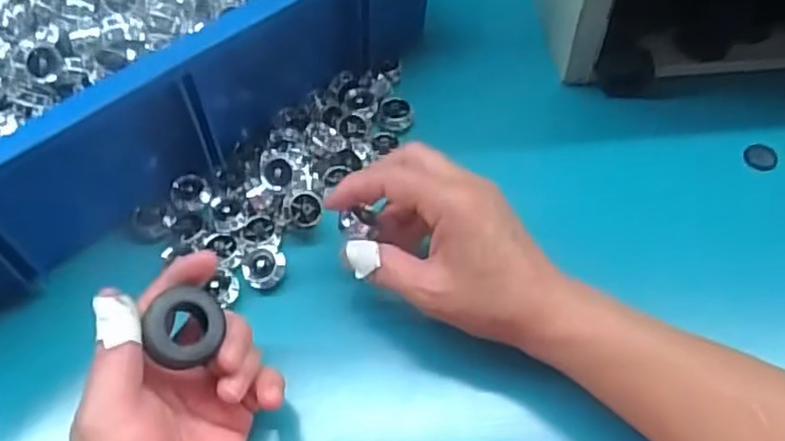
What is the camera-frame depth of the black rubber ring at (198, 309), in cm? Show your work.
Edge pixels: (141, 327), (226, 327)
Physical size across the view ≈ 4.0 cm
Size in pixels = 226 - 141 = 85 px
Focal length ≈ 670 px
Depth = focal length × physical size / size in pixels = 670 × 4.0 / 85 = 31.5 cm
